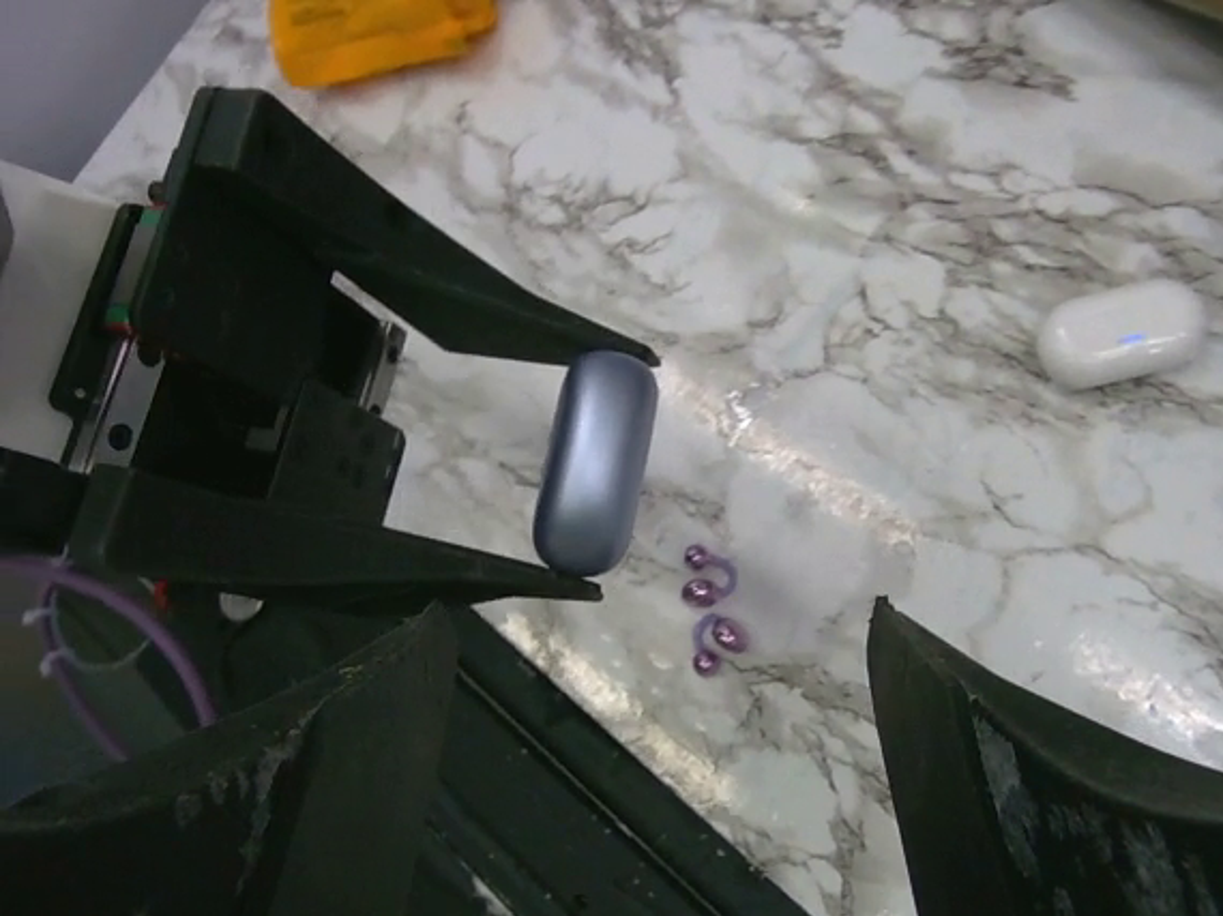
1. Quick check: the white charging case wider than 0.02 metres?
yes
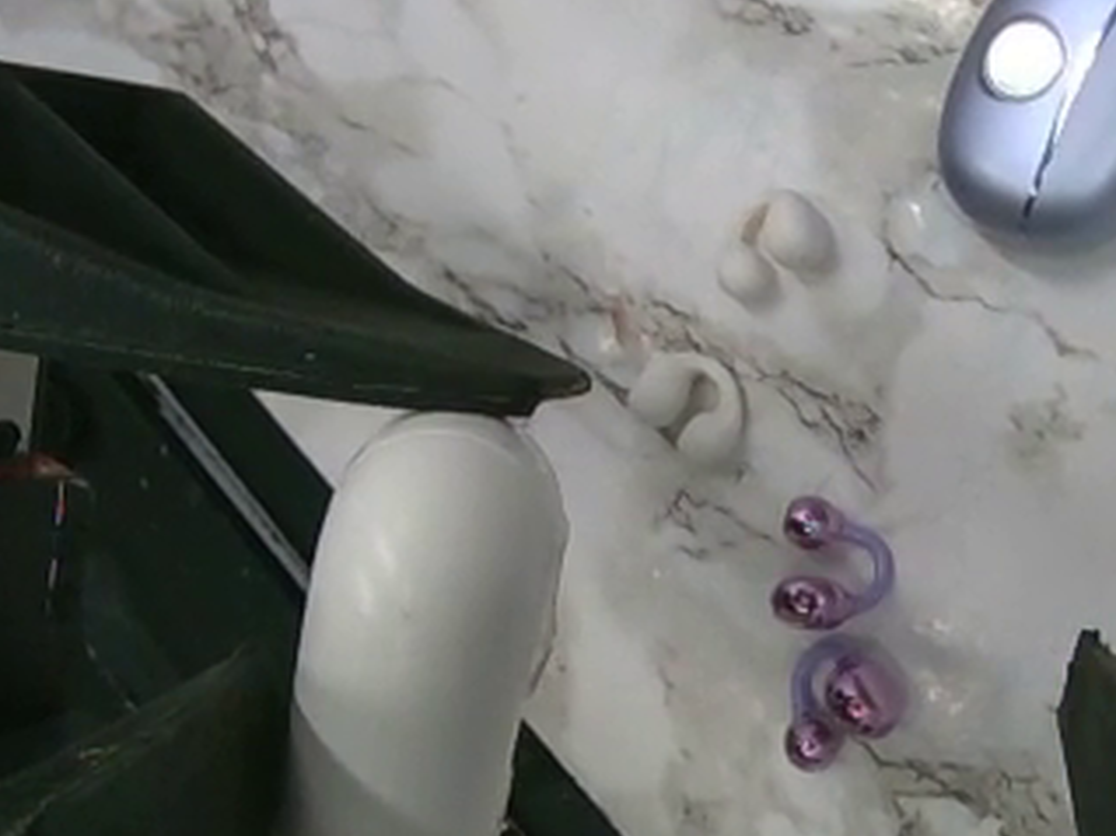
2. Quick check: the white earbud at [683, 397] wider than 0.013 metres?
yes
